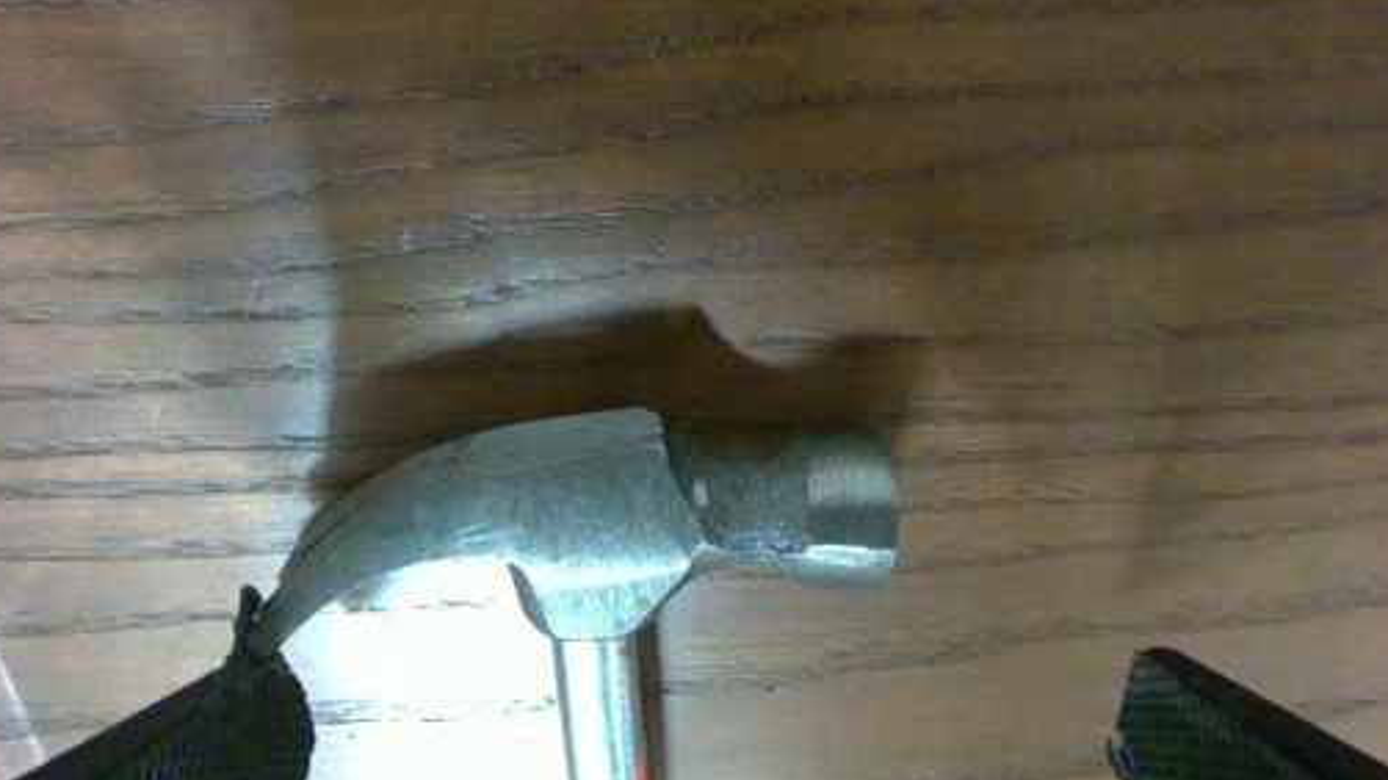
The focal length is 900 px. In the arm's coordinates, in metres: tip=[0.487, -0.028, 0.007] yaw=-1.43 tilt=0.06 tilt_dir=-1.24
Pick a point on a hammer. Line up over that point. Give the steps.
Hammer: pixel (617, 502)
Where the gripper would land: (696, 625)
Gap right in the picture ≈ -0.007 m
Gap up in the picture ≈ 0.026 m
Picture right, in the arm's axes = (cos(yaw), sin(yaw)) = (cos(-1.43), sin(-1.43)) = (0.140, -0.990)
Picture up, in the arm's axes = (-sin(yaw), cos(yaw)) = (0.990, 0.140)
Move = gap right × picture right + gap up × picture up = -0.007 × (0.140, -0.990) + 0.026 × (0.990, 0.140) = (0.025, 0.011) m
New position = tip + move = (0.487, -0.028) + (0.025, 0.011) = (0.512, -0.017) m
Length of the move = √(0.025² + 0.011²) = 0.027 m
Lined up before moving (within 0.02 m)? 0.027 ≥ 0.02, so no
